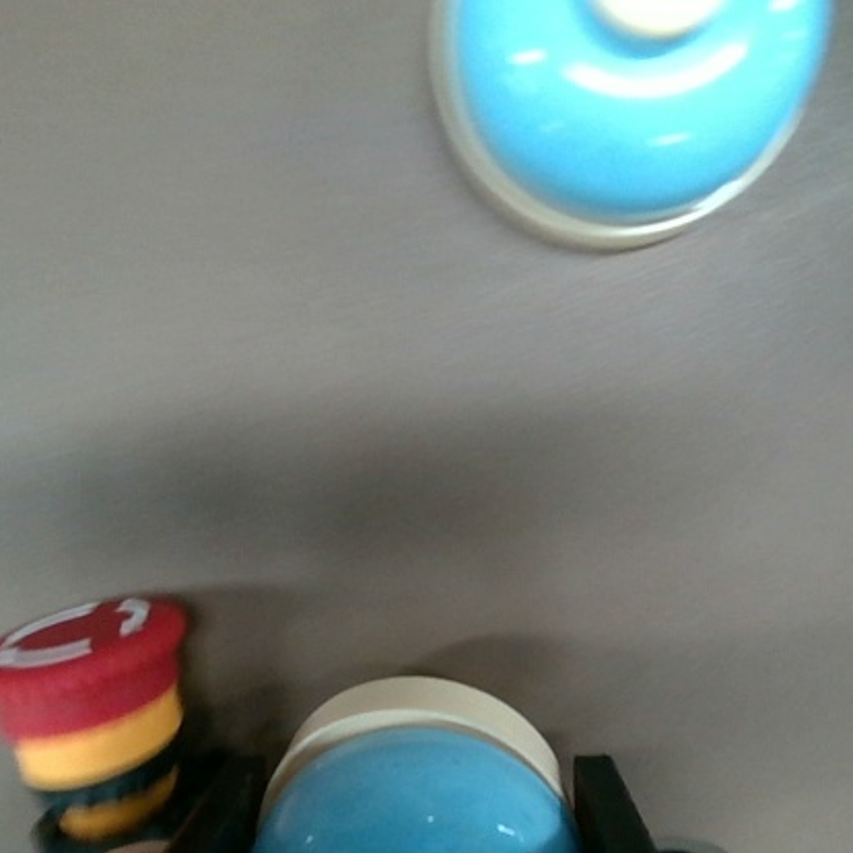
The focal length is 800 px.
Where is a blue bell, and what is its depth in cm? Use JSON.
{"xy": [606, 122], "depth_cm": 11.2}
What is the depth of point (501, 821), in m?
0.121
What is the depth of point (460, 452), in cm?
15.4
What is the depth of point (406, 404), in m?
0.153
